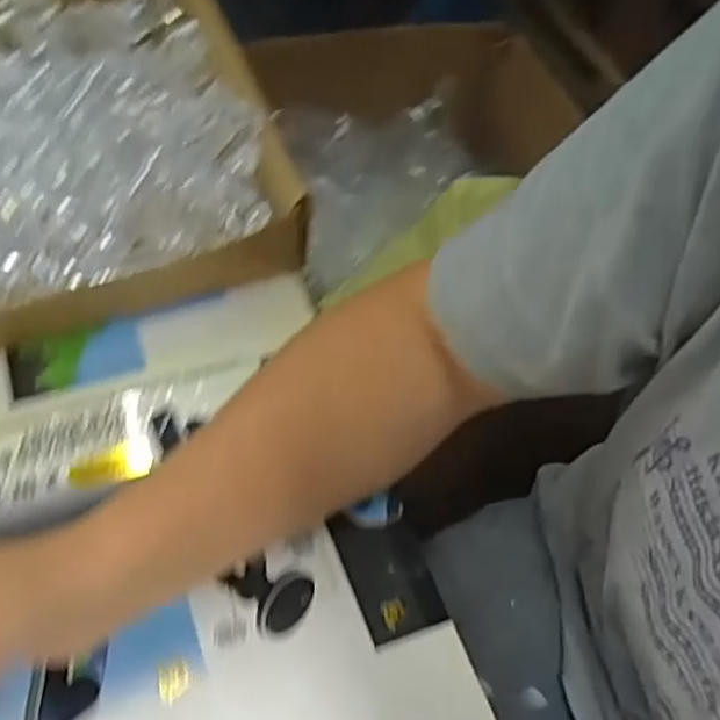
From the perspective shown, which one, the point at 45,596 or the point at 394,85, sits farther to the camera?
the point at 394,85

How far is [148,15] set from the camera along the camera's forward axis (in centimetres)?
57.5

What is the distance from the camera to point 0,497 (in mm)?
394

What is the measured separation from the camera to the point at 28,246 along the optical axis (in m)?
0.42

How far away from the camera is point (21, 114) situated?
0.48 m

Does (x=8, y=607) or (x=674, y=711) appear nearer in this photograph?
(x=8, y=607)

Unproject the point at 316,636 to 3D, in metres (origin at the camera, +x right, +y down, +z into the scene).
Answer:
(-0.021, 0.133, 0.353)

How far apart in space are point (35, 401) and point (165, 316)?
89 mm

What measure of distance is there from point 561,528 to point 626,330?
0.640ft

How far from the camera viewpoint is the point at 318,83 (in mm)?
792

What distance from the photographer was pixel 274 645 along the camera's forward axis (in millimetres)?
352

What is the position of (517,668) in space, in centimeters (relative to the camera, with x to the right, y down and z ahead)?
(9.9, 19.6, 46.9)

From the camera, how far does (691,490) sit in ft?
0.97

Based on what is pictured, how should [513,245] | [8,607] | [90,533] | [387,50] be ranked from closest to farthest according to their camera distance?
[8,607]
[90,533]
[513,245]
[387,50]

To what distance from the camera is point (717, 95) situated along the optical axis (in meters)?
0.25

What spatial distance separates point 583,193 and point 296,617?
0.756ft

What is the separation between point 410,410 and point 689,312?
0.14 m

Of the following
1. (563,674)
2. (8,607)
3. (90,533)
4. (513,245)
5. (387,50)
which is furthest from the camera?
(387,50)

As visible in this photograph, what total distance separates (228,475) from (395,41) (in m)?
0.57

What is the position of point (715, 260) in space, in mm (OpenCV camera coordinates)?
(122, -33, 267)

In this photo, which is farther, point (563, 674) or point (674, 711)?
point (563, 674)

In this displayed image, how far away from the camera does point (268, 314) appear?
466 mm

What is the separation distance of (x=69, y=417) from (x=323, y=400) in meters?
0.16
